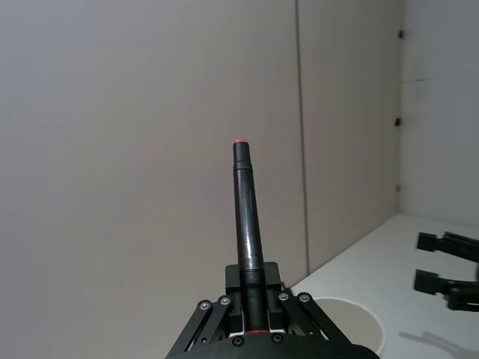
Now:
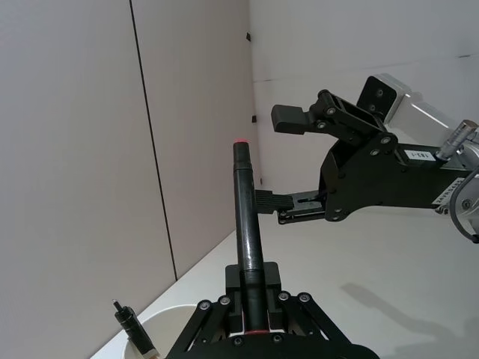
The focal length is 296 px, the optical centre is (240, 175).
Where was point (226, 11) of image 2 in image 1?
[380, 10]
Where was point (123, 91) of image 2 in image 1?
[283, 95]
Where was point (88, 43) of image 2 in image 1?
[262, 54]
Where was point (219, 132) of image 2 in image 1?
[361, 135]
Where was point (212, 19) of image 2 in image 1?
[365, 21]
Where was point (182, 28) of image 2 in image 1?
[338, 32]
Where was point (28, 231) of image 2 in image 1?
[208, 209]
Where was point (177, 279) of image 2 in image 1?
[308, 273]
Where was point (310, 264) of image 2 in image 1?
hidden
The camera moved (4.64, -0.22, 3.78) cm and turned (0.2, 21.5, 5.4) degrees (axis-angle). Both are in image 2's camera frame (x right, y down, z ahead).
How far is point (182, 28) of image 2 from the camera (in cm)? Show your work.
Same point in image 1: (338, 32)
Lens distortion: small
Corrected for the turn = (338, 32) rotated by (-0.2, -21.5, -5.4) degrees = (211, 36)
Shift in x = 211 − 182 = 29 px
Pixels from centre = 211 − 240 = -29 px
Depth = (focal length × move right − pixels from centre × move ahead) ÷ shift = (296 × 4.64 − (-29) × 3.78) ÷ 29 = (1373.44 − (-109.62)) ÷ 29 = 1483.06 ÷ 29 = 51.1 cm
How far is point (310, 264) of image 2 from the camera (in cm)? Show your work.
Same point in image 1: hidden, so can't triangulate
Depth by eye ≈ 55.8 cm
